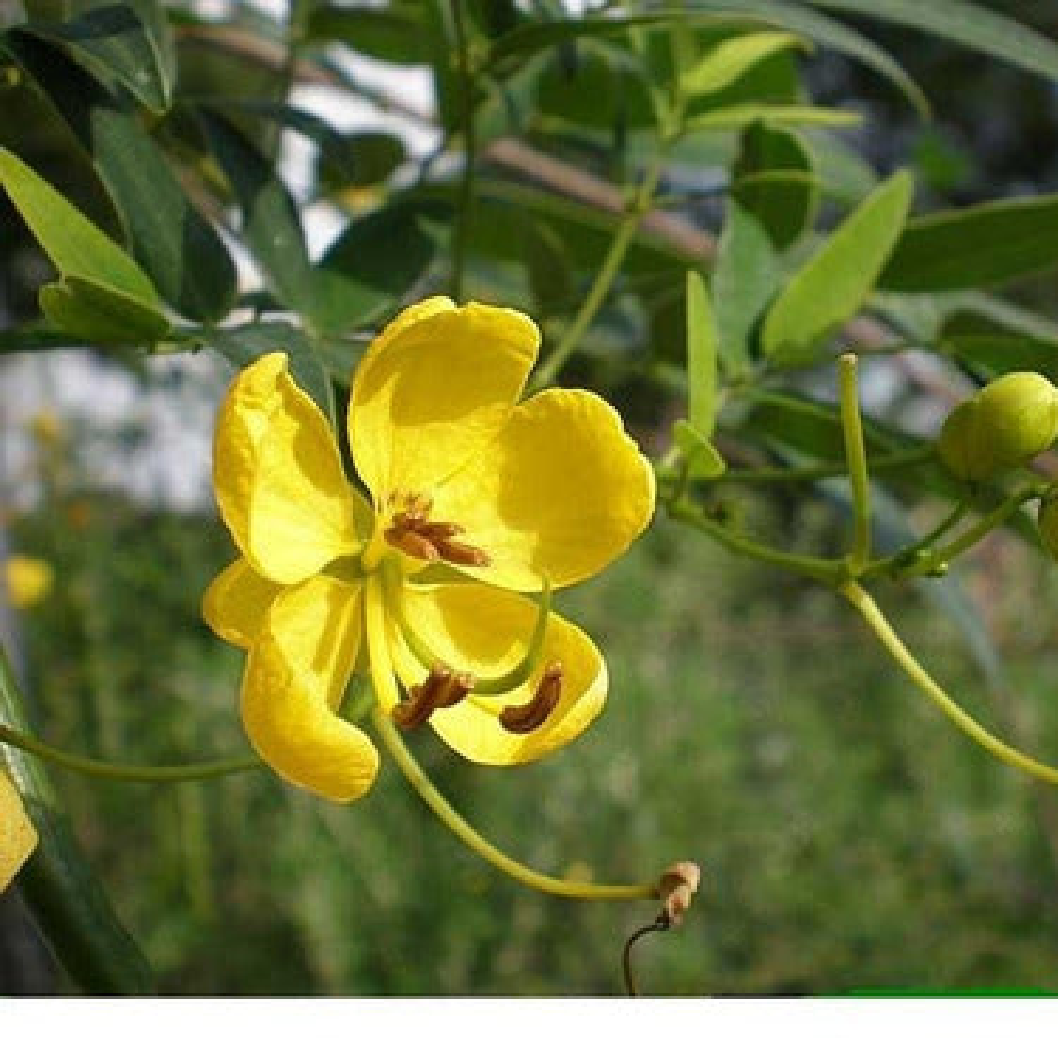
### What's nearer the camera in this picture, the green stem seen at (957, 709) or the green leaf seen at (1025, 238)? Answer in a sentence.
Between the green stem seen at (957, 709) and the green leaf seen at (1025, 238), the one closer to the camera is the green stem.

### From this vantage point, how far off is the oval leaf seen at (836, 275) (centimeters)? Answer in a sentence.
Seen from the camera, the oval leaf seen at (836, 275) lies at a depth of 23.4 cm.

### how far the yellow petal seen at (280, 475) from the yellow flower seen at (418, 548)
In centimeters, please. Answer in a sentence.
The yellow petal seen at (280, 475) and the yellow flower seen at (418, 548) are 1.1 cm apart.

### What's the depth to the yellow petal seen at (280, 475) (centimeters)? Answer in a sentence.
Along the camera's viewing axis, the yellow petal seen at (280, 475) is 18.5 cm out.

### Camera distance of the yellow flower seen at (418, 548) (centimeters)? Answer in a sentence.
Relative to the camera, the yellow flower seen at (418, 548) sits at a depth of 19.2 cm.

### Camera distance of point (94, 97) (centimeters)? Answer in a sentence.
The scene depth at point (94, 97) is 20.6 cm.

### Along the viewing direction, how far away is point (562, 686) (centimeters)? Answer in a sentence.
The estimated depth of point (562, 686) from the camera is 19.0 cm.

